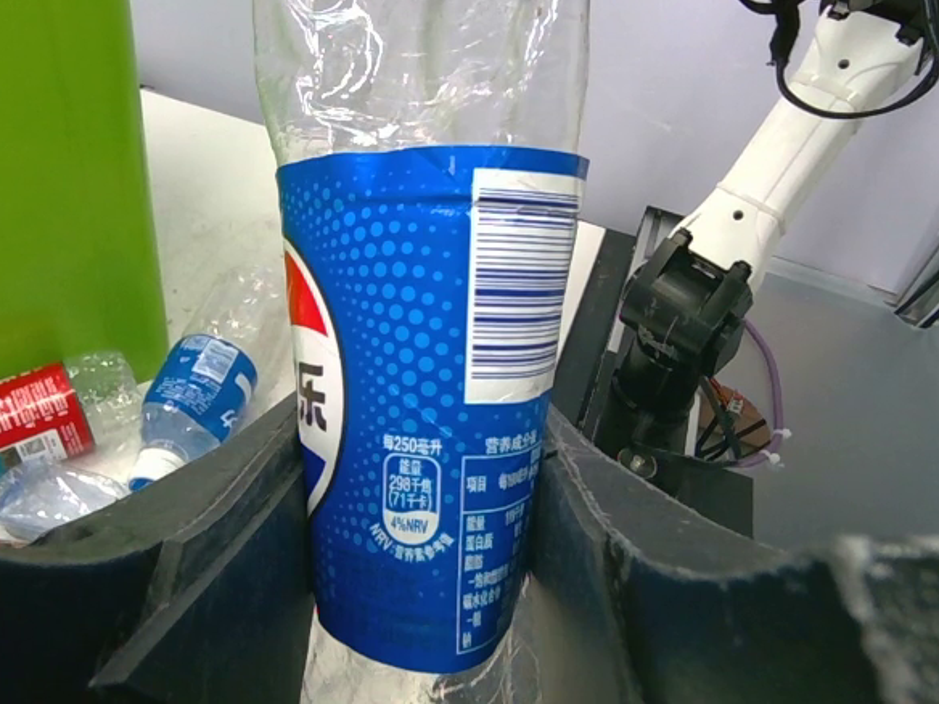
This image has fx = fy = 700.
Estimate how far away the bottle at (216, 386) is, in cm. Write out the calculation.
Real size ≈ 6.3 cm
Edge pixels: (168, 355), (246, 406)
Size in the image = √((246 - 168)² + (406 - 355)²) = 93 px
Distance from the camera = focal length · real size / size in the image = 700 · 6.3 / 93 = 47.4 cm
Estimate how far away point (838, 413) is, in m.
0.611
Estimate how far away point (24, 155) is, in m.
0.377
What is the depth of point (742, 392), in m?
0.617
